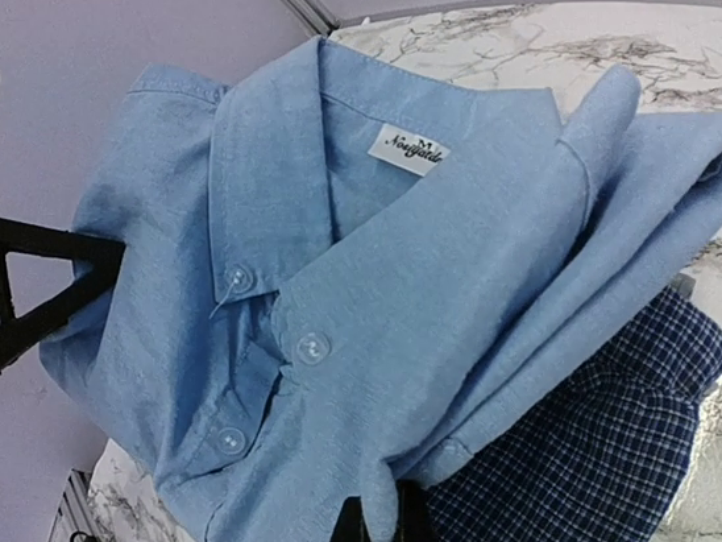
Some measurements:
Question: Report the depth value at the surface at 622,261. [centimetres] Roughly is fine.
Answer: The z-distance from the camera to the surface at 622,261 is 9 centimetres.

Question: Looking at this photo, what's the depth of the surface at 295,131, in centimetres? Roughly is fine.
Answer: The camera is separated from the surface at 295,131 by 18 centimetres.

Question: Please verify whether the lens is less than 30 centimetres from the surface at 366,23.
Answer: nope

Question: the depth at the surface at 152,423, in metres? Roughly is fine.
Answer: The range from the camera to the surface at 152,423 is 0.17 metres.

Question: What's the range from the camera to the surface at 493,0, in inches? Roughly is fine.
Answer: Seen from the camera, the surface at 493,0 lies at a depth of 16 inches.

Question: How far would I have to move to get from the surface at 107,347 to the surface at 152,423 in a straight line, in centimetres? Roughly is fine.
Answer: A string stretched from the surface at 107,347 to the surface at 152,423 would measure 4 centimetres.

